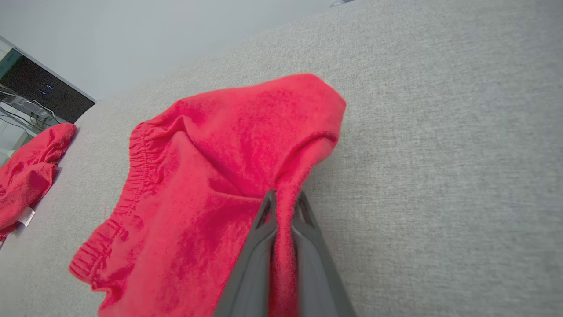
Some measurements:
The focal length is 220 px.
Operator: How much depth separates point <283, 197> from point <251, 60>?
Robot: 17 centimeters farther.
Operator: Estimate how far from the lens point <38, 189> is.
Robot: Maybe 33 centimeters.
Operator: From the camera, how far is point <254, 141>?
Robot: It's roughly 11 centimeters from the lens.
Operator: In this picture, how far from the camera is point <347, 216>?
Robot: Roughly 12 centimeters from the viewpoint.
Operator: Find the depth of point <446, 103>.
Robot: Point <446, 103> sits about 13 centimeters away.
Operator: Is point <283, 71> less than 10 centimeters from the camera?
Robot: no
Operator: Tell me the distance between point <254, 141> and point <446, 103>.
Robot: Around 12 centimeters.
